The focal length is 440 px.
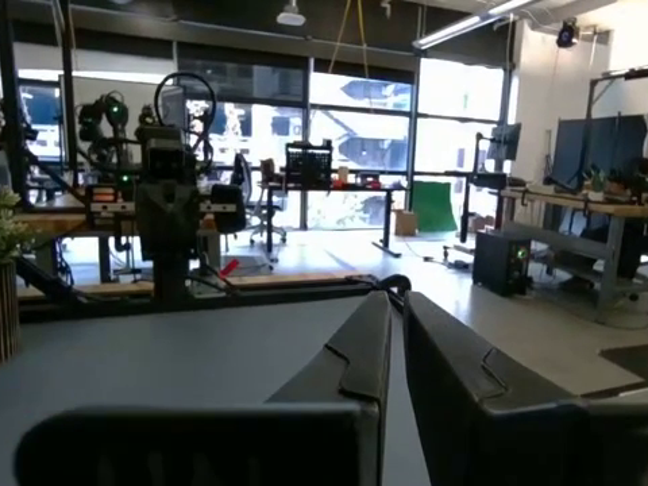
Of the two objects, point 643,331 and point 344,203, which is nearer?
point 643,331

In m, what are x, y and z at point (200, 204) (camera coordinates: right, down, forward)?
(-0.157, -0.049, 0.585)

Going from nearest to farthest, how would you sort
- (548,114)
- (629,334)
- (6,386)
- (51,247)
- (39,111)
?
(6,386) < (51,247) < (629,334) < (39,111) < (548,114)

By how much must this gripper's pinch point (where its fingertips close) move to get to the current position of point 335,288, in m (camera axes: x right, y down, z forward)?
(0.002, 0.064, 0.709)

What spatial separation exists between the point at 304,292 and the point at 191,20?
400.3 centimetres

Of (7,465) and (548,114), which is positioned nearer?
(7,465)

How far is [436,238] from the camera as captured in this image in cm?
461.4

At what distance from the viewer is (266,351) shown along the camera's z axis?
58.5cm

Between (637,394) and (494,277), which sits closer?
(637,394)

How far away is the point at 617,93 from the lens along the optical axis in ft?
11.899

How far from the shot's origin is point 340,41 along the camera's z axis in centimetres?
439.8

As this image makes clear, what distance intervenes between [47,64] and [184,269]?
3.628m

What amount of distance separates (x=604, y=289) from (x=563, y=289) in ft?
1.555

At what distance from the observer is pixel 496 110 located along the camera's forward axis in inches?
187.43

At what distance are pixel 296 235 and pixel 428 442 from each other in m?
4.467

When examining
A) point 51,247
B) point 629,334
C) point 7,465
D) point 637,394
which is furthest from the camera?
point 629,334

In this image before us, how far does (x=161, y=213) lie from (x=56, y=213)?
54.83 inches

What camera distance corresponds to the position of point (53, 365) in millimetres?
546

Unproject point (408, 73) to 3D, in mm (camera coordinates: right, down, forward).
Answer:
(884, -1773, 4590)

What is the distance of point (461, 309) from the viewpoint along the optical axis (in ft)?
9.837

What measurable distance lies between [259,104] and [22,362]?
4053 millimetres

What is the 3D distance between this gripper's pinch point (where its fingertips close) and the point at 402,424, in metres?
0.365

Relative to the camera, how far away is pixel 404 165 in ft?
15.431

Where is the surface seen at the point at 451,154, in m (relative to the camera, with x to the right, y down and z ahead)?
(1.391, -0.964, 4.751)

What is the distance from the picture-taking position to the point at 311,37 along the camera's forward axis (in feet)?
14.183

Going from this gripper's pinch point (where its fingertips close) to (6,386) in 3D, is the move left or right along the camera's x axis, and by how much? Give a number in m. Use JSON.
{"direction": "left", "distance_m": 0.356}

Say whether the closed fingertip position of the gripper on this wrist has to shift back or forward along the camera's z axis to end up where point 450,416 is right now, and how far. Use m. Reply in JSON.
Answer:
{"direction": "back", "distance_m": 0.037}
